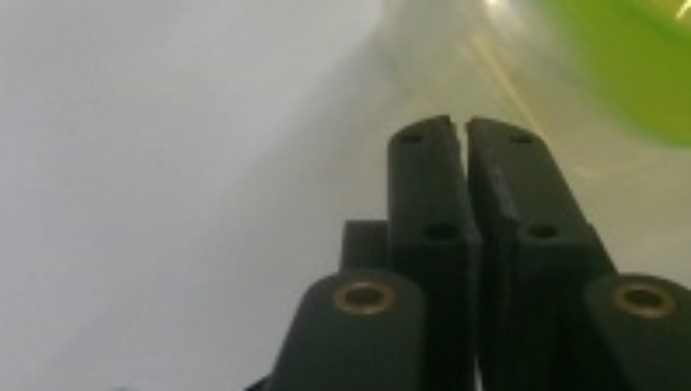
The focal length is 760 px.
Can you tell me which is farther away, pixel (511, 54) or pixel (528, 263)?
pixel (511, 54)
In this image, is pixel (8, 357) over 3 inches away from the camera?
yes
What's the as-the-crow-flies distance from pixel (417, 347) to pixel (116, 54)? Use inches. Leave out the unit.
3.7
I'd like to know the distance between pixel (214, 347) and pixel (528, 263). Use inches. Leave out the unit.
2.3
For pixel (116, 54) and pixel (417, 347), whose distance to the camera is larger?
pixel (116, 54)
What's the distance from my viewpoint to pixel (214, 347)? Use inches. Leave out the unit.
4.7
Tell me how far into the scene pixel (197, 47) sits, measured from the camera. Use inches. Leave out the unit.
5.6
